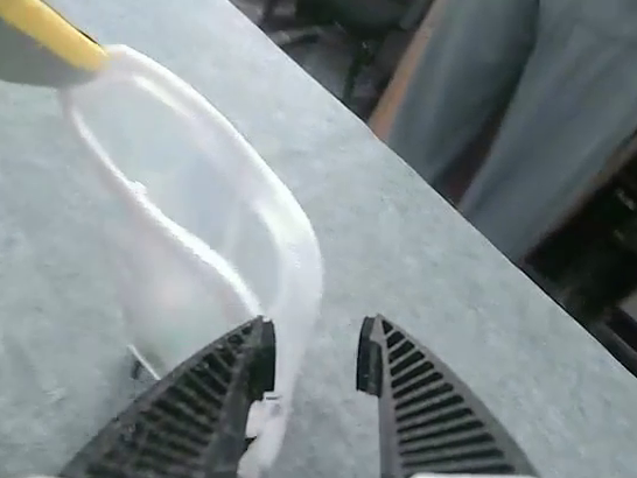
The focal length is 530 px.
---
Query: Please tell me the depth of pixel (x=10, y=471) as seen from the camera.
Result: 10 in.
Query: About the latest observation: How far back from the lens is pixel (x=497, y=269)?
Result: 19 in.
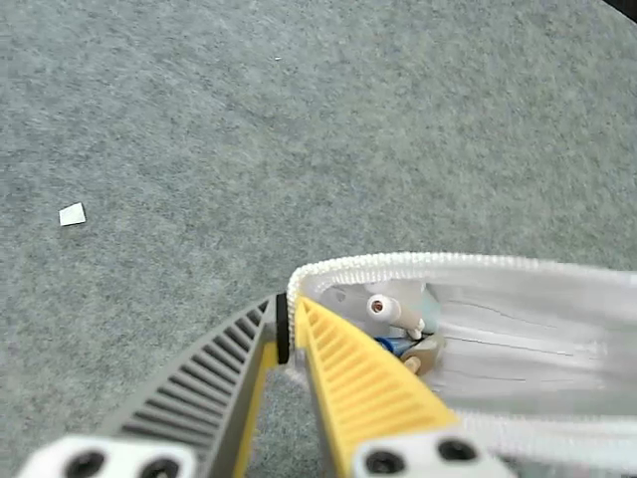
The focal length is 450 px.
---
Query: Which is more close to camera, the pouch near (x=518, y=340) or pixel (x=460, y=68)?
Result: The pouch near (x=518, y=340).
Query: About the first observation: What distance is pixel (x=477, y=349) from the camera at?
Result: 17 in.
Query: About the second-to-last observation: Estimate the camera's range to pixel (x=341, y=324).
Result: 16 in.
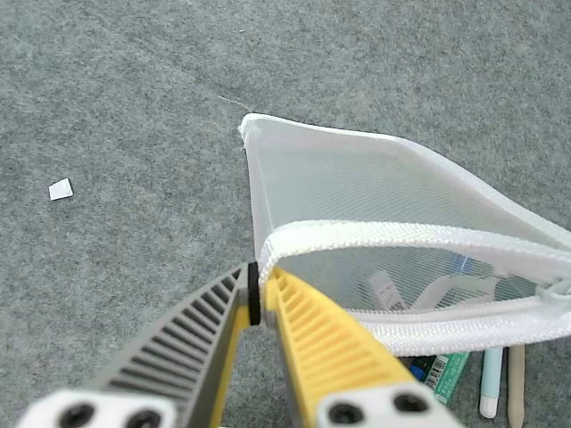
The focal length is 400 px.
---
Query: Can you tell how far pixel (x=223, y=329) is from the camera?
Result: 4 in.
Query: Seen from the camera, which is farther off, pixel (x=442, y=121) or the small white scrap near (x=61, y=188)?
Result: Pixel (x=442, y=121).
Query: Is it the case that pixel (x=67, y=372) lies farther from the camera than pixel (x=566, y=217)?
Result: No.
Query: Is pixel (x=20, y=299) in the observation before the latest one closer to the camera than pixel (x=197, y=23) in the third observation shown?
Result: Yes.
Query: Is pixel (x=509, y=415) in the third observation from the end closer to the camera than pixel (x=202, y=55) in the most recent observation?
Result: No.
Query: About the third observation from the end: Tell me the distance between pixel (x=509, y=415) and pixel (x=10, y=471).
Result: 13 in.
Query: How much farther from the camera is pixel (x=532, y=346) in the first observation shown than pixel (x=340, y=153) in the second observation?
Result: 5 in.
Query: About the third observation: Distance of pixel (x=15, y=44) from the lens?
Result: 11 in.
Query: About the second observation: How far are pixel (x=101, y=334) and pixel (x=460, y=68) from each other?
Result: 13 in.
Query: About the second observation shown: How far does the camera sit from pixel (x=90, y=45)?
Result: 12 in.
